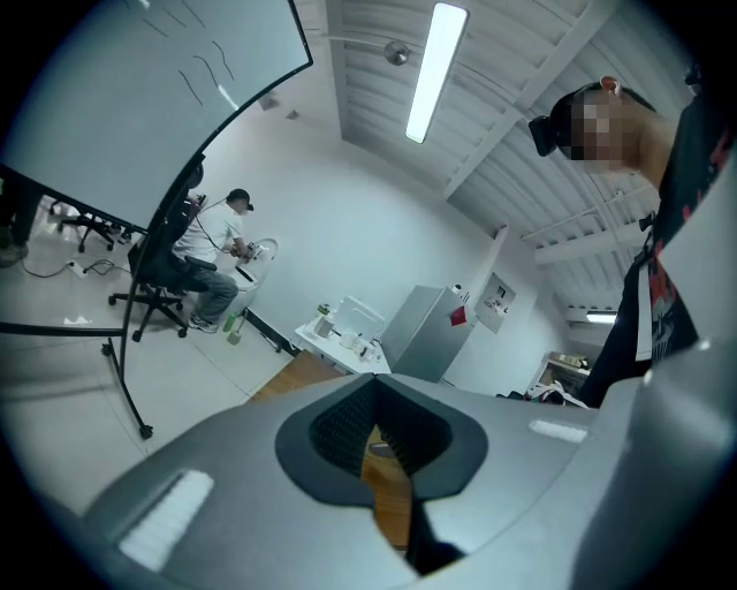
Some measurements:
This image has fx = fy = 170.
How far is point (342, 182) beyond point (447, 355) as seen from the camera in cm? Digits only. 59
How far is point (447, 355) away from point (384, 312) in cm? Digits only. 85
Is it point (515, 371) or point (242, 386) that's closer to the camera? point (242, 386)
